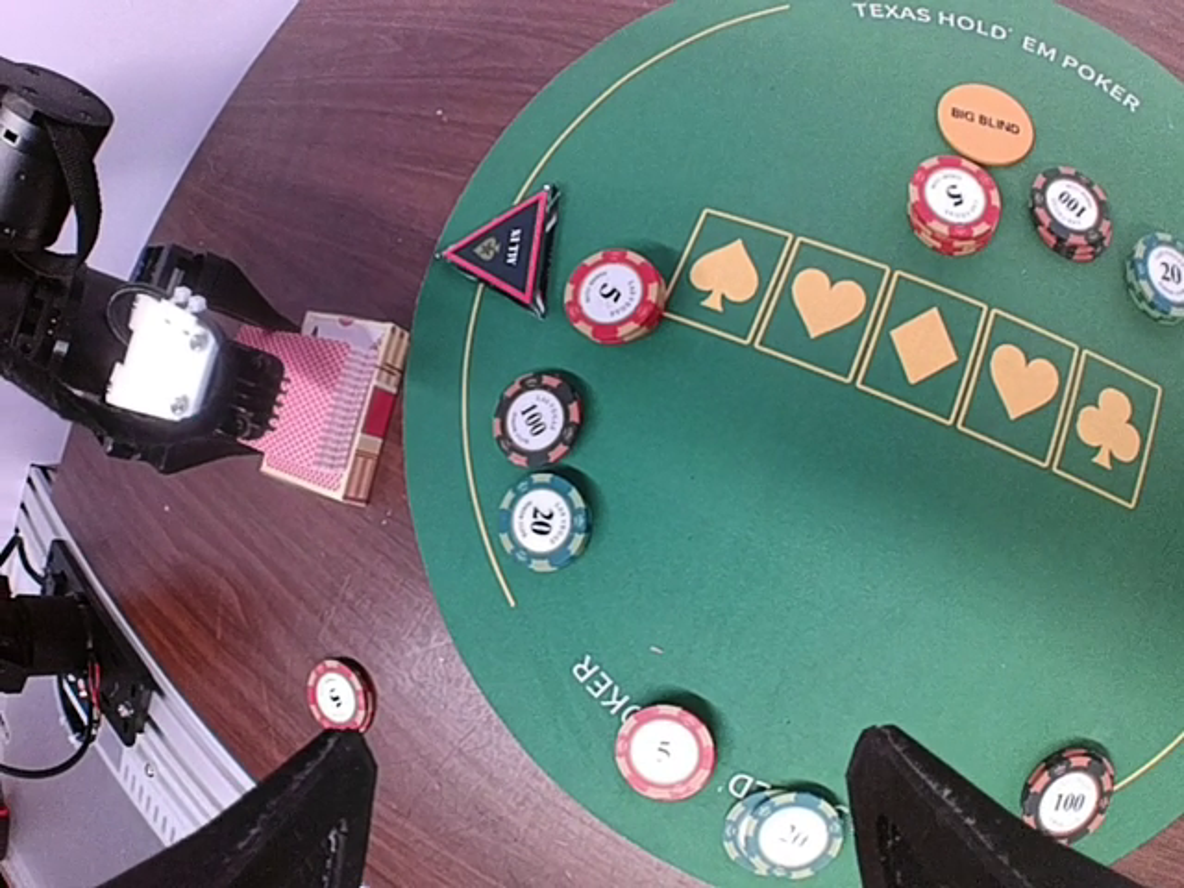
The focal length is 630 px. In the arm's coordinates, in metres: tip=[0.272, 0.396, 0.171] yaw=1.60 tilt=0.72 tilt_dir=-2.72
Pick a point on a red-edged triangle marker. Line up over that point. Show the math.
Red-edged triangle marker: at (504, 254)
Spot straight below the gripper: (735, 664)
Offset right in the picture ≈ -0.095 m
Offset up in the picture ≈ 0.186 m
Picture right, in the arm's axes = (cos(yaw), sin(yaw)) = (cos(1.60), sin(1.60)) = (-0.029, 1.000)
Picture up, in the arm's axes = (-sin(yaw), cos(yaw)) = (-1.000, -0.029)
Move = offset right × picture right + offset up × picture up = -0.095 × (-0.029, 1.000) + 0.186 × (-1.000, -0.029) = (-0.183, -0.100) m
Goal = tip + move = (0.272, 0.396) + (-0.183, -0.100) = (0.089, 0.296) m
Distance to move = √((-0.183)² + (-0.100)²) = 0.209 m
Lined up before moving (within 0.02 m)? 0.209 ≥ 0.02, so no
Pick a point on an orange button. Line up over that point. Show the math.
Orange button: at (985, 124)
Spot straight below the gripper: (735, 664)
Offset right in the picture ≈ 0.144 m
Offset up in the picture ≈ 0.229 m
Picture right, in the arm's axes = (cos(yaw), sin(yaw)) = (cos(1.60), sin(1.60)) = (-0.029, 1.000)
Picture up, in the arm's axes = (-sin(yaw), cos(yaw)) = (-1.000, -0.029)
Move = offset right × picture right + offset up × picture up = 0.144 × (-0.029, 1.000) + 0.229 × (-1.000, -0.029) = (-0.233, 0.137) m
Goal = tip + move = (0.272, 0.396) + (-0.233, 0.137) = (0.039, 0.533) m
Distance to move = √((-0.233)² + 0.137²) = 0.270 m
Lined up before moving (within 0.02 m)? 0.270 ≥ 0.02, so no
